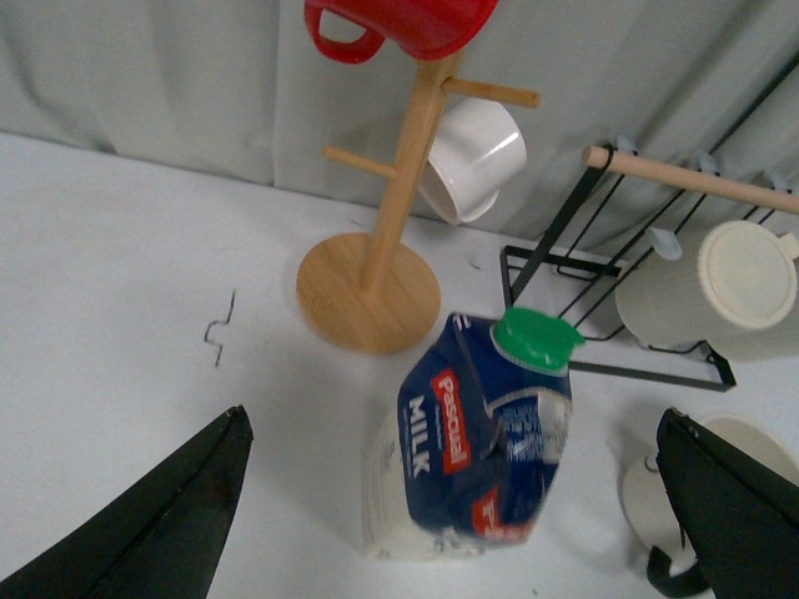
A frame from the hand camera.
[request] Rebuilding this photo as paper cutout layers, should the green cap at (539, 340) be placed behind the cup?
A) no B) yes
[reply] A)
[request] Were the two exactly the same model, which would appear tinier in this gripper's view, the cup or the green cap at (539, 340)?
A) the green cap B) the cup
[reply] B)
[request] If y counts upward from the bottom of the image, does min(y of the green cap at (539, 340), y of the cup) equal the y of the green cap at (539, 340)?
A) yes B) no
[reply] A)
